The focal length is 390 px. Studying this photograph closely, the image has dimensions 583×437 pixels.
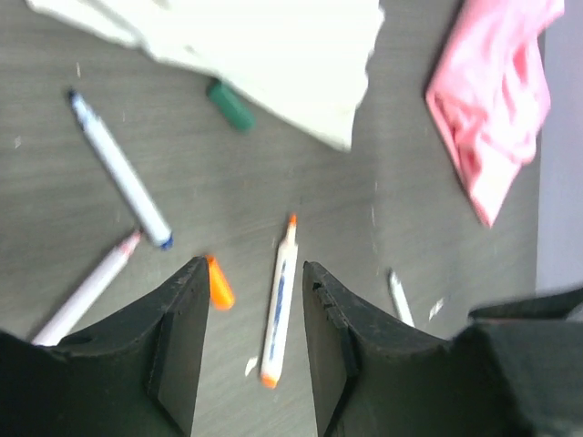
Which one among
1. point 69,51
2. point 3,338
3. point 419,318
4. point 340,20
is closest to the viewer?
point 3,338

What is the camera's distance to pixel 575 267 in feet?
1.90

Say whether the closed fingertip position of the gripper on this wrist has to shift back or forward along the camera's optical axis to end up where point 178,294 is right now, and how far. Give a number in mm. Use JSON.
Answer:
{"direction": "back", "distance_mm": 45}

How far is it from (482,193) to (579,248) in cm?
25.0

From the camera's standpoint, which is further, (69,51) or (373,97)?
(373,97)

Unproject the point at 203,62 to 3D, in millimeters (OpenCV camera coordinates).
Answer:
(-45, -80, 200)

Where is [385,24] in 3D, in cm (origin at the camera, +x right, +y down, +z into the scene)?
(7.4, -15.4, 31.6)

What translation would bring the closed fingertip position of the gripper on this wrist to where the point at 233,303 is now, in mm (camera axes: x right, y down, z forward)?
(-22, 34, 93)

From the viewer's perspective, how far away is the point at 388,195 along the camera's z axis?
0.34 metres

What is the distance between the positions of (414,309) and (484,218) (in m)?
0.14

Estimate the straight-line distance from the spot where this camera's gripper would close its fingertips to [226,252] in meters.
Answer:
0.09

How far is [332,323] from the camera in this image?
0.291 feet

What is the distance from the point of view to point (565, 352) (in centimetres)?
3.5

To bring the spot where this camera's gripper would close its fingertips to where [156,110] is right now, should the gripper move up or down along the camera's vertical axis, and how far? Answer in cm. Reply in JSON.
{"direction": "up", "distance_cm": 7.4}

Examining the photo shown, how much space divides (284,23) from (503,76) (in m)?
0.31

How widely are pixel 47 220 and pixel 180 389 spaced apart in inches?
4.64

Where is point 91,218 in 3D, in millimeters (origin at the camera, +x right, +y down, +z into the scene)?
(-96, 0, 181)

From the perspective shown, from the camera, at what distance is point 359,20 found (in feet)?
0.82

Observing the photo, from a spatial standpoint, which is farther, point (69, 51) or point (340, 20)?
point (340, 20)

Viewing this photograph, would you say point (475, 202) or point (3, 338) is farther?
point (475, 202)

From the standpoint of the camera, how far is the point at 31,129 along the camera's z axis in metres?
0.16

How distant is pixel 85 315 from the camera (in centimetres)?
18.3

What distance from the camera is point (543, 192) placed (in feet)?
1.92

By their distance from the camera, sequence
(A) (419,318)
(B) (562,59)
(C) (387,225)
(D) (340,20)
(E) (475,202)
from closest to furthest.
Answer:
1. (D) (340,20)
2. (C) (387,225)
3. (A) (419,318)
4. (E) (475,202)
5. (B) (562,59)

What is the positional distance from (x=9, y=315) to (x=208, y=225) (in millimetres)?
105

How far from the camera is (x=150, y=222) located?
0.19m

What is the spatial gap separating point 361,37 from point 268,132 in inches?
3.37
